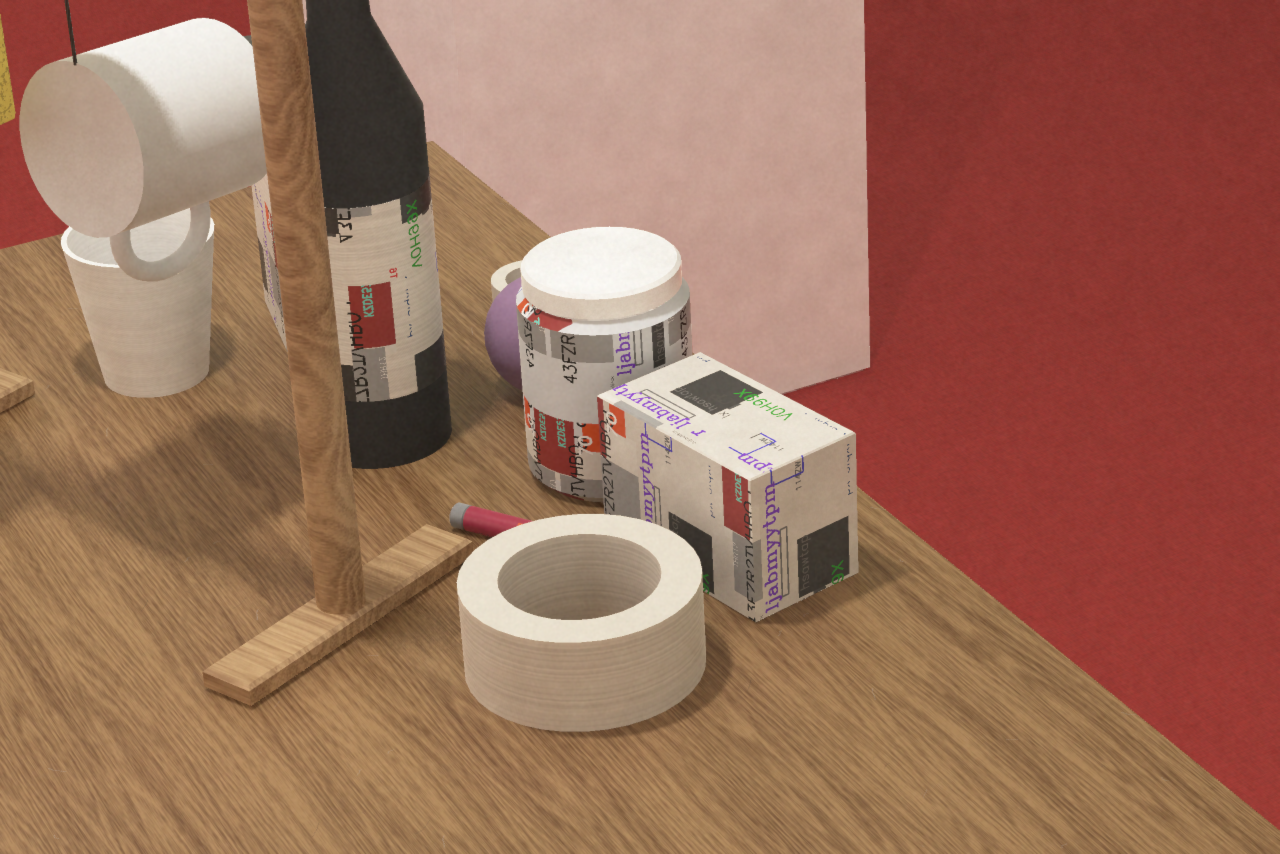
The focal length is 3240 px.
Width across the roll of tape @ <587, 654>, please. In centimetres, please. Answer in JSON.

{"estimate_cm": 11}

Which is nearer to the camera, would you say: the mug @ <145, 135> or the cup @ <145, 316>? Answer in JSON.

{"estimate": "mug"}

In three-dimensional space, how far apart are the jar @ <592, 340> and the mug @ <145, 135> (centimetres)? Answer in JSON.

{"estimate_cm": 25}

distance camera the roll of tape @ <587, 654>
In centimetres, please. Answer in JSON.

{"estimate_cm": 145}

